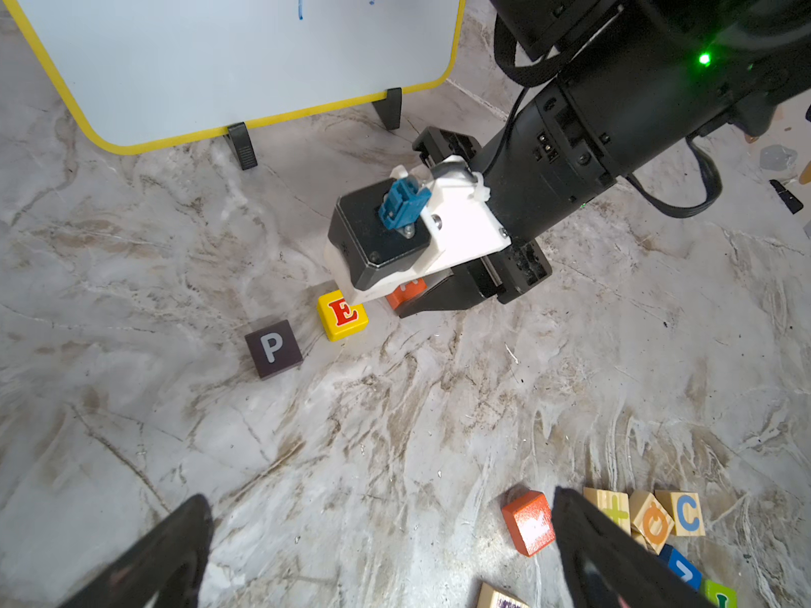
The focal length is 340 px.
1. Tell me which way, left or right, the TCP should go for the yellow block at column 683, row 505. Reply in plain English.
To bring the tool in line with the yellow block at column 683, row 505, nudge it right.
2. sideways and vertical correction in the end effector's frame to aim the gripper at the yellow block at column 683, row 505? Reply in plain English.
The alignment correction needed for the yellow block at column 683, row 505 in the gripper's own frame is 24.1 cm right and 16.5 cm down.
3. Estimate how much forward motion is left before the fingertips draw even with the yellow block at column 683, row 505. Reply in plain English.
The along-axis distance from the fingertips to the yellow block at column 683, row 505 works out to 11.9 cm.
